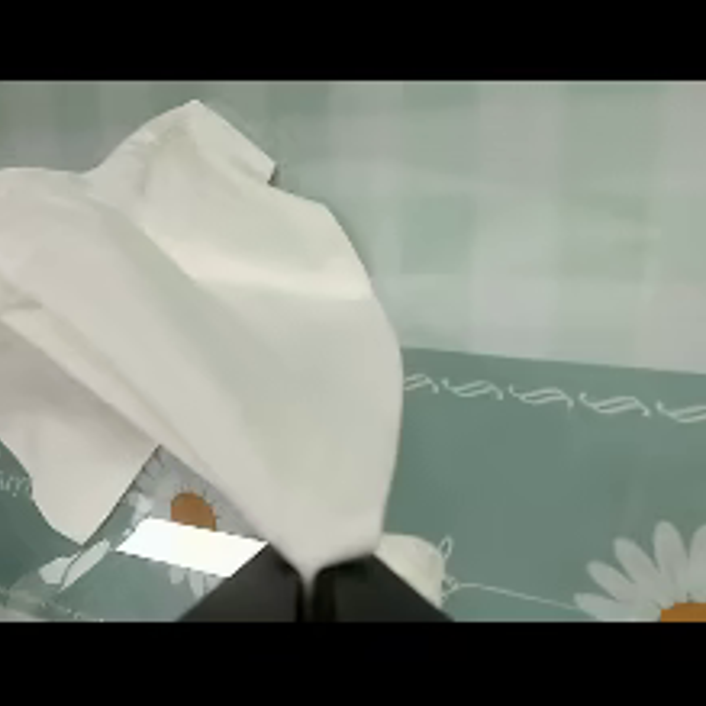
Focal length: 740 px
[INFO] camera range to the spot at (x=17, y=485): 23.1 in
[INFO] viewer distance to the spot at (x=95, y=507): 21.1 in
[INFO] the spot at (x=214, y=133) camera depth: 16.9 in
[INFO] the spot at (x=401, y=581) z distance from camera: 5.9 in
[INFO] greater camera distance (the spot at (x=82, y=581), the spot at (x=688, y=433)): the spot at (x=82, y=581)
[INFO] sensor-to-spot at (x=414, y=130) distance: 15.5 in
